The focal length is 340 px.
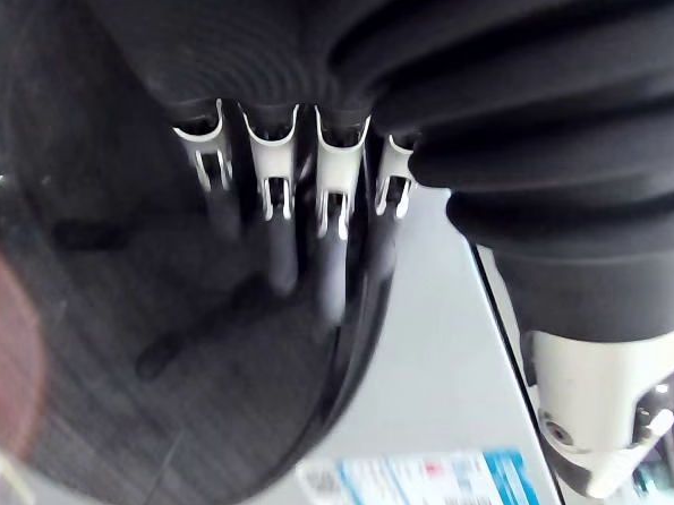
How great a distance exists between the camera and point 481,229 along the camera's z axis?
66mm

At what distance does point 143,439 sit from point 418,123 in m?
0.239

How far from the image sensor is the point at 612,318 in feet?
0.230

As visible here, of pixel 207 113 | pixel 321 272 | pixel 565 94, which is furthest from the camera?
pixel 321 272

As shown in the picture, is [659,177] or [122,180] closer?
[659,177]

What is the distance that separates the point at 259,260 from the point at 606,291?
11.1 centimetres

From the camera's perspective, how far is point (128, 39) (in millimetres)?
65

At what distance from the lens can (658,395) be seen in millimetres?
85

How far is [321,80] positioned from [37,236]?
0.174m

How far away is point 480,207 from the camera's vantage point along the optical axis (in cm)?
6.7

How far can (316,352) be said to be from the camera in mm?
147

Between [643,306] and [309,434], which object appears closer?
[643,306]

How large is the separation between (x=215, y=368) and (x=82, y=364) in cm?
9.0

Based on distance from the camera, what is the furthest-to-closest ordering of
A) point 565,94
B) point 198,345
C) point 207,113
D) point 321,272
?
1. point 198,345
2. point 321,272
3. point 207,113
4. point 565,94

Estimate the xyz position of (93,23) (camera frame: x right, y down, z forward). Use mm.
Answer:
(-82, -77, 120)

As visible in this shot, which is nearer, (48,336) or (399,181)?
(399,181)

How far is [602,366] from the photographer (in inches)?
3.17

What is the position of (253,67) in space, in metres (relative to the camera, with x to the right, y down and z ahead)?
(-0.016, -0.035, 0.066)

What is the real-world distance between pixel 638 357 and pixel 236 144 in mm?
127

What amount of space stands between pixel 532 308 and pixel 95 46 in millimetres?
160

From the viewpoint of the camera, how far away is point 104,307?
17.4 centimetres

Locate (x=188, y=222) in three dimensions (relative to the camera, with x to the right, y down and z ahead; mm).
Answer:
(-60, -12, 142)

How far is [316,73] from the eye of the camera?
0.212 ft
